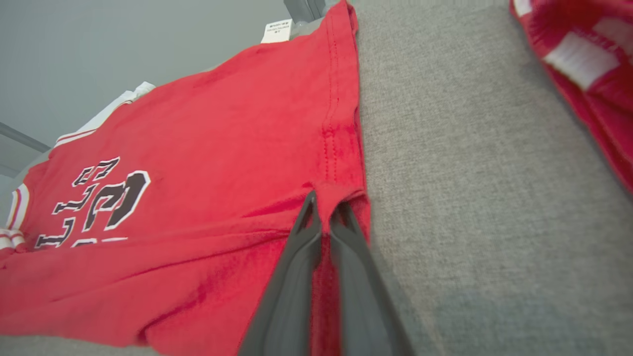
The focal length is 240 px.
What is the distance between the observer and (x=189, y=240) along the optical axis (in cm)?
11.8

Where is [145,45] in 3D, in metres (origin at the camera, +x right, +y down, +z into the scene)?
(-0.367, -0.281, 0.506)

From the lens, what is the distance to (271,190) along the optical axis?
0.388 feet

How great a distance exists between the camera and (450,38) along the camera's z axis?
128mm

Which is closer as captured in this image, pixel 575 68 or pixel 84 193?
pixel 575 68

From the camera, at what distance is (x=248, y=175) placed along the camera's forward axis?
13.0 centimetres

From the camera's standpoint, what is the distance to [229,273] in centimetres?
10.3

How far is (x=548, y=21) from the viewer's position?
0.267 ft

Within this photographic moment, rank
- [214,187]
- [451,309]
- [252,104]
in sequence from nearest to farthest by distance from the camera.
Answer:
[451,309] < [214,187] < [252,104]

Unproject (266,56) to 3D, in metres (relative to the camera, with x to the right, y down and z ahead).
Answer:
(-0.040, -0.097, 0.196)

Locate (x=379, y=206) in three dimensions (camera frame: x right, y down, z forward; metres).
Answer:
(0.025, 0.012, 0.097)

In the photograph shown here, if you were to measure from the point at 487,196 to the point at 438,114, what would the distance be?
4.2 cm

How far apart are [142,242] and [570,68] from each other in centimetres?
20.5

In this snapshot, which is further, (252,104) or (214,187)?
(252,104)

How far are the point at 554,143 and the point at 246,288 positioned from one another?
0.128 m

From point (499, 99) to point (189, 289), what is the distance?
154 mm

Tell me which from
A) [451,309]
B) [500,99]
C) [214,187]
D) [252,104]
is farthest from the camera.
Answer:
[252,104]

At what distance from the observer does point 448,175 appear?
9.3cm

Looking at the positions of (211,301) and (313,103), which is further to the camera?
(313,103)

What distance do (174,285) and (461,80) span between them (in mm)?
160

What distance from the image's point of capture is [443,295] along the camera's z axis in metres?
0.076

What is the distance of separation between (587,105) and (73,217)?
12.28 inches

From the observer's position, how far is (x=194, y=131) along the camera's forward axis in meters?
0.176
